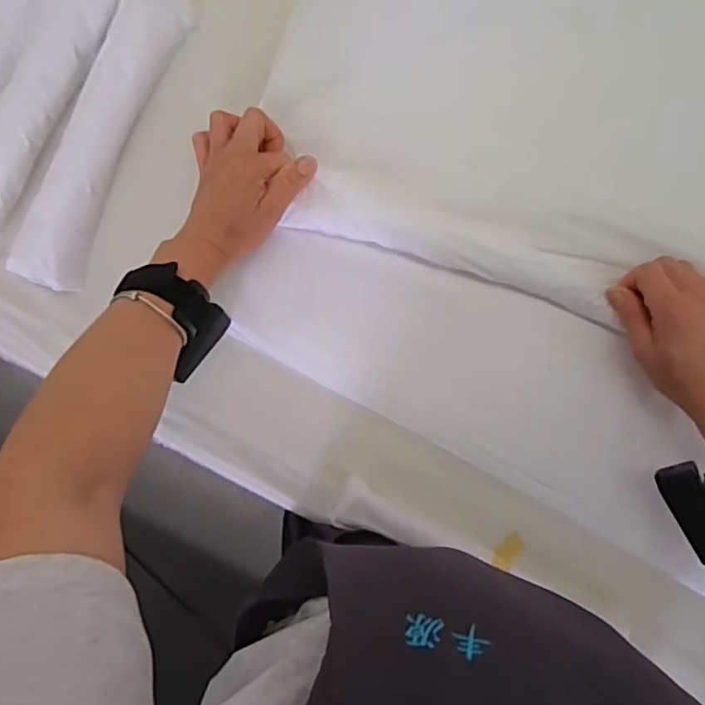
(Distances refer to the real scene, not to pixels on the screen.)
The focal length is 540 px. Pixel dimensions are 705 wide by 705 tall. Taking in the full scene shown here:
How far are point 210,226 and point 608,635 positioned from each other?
0.379 meters

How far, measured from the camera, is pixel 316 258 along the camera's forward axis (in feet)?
1.494

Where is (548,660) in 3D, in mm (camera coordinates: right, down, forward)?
(92, 142, 245)

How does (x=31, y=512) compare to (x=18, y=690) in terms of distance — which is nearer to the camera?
(x=18, y=690)

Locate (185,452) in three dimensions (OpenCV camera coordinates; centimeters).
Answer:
(-15.2, 9.2, 52.3)

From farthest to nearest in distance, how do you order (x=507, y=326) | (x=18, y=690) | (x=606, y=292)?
(x=507, y=326)
(x=606, y=292)
(x=18, y=690)

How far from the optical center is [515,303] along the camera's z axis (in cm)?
44.8

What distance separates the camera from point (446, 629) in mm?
237

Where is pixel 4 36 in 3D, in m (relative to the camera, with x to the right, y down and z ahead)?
(-0.279, -0.256, 0.460)

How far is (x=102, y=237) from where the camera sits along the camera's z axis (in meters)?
0.509

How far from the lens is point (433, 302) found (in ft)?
1.515

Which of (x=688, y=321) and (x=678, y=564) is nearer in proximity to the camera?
(x=688, y=321)

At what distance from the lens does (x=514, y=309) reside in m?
0.449

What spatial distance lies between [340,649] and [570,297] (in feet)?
1.028

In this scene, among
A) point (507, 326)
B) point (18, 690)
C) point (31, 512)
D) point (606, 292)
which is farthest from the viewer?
point (507, 326)

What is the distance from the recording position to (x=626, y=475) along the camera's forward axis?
440 millimetres

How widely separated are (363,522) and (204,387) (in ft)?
0.601

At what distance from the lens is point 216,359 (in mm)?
489

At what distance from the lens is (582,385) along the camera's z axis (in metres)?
0.445

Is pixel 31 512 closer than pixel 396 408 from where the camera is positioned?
Yes

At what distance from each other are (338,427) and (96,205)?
288 mm

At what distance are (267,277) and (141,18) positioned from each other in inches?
9.00

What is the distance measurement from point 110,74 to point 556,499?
518 millimetres
